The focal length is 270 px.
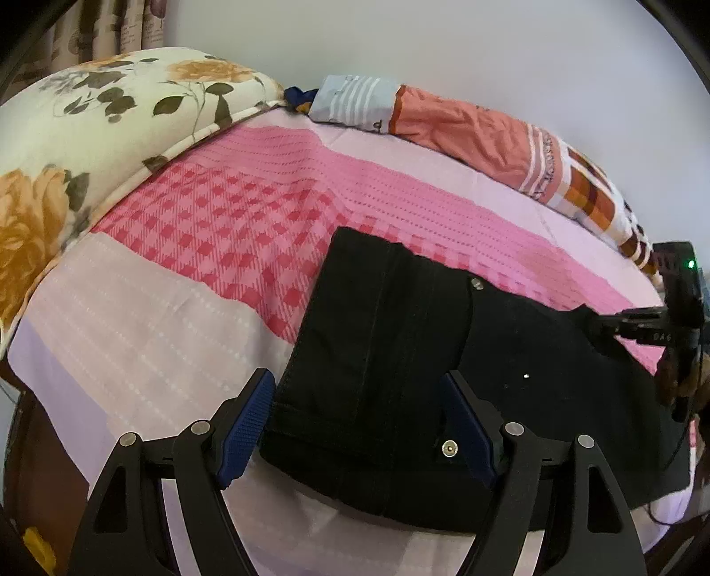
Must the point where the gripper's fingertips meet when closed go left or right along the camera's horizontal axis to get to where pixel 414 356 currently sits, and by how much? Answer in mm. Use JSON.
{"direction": "right", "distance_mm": 33}

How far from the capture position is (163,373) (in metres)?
0.14

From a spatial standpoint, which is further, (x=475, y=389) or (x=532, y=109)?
(x=532, y=109)

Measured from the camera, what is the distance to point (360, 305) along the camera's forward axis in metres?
0.15

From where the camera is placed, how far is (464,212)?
32.7 cm

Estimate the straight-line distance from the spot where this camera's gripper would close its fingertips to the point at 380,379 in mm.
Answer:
15

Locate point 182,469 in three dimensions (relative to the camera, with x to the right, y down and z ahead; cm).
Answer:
(-4.6, 4.5, 5.1)

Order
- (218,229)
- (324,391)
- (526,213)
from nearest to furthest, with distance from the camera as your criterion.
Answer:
1. (324,391)
2. (218,229)
3. (526,213)

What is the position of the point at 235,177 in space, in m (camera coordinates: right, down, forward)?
(-0.143, -0.145, 0.279)

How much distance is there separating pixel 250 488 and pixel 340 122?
52.8cm

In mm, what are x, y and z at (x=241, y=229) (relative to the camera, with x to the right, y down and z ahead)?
(-104, -64, 227)

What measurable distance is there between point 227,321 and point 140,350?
0.07 m

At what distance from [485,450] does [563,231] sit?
20.06 inches

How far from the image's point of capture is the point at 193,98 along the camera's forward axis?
0.26 m

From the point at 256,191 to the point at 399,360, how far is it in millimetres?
238

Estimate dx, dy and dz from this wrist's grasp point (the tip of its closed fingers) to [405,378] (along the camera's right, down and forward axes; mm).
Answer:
(27, 7, 11)

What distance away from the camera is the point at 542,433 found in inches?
5.82

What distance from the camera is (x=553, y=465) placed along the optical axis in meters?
0.05

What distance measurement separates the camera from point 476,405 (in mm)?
82

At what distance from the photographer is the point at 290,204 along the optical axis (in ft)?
0.85

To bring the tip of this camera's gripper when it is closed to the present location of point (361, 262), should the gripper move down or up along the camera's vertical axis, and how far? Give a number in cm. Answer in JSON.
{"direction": "up", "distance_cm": 5.7}

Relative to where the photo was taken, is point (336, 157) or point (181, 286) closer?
point (181, 286)

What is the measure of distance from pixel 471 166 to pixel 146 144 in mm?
532

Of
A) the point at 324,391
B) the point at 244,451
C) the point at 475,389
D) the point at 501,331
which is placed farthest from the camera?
the point at 501,331

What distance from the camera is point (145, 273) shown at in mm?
180

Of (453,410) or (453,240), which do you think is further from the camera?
(453,240)

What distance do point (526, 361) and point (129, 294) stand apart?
0.31 metres
